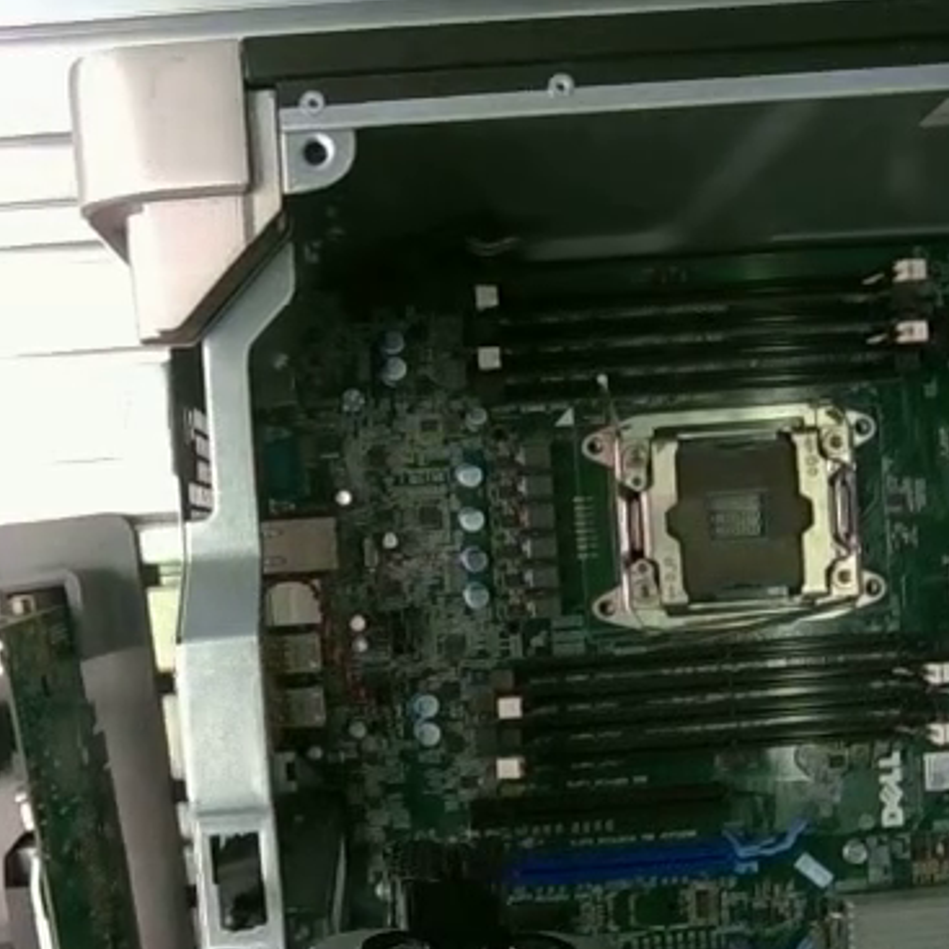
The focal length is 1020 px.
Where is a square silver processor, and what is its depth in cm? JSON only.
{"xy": [733, 502], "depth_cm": 35.1}
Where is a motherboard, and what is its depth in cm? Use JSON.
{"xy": [704, 606], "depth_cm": 35.2}
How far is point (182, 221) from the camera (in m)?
0.204
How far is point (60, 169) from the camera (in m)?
0.368
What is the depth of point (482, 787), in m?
0.354
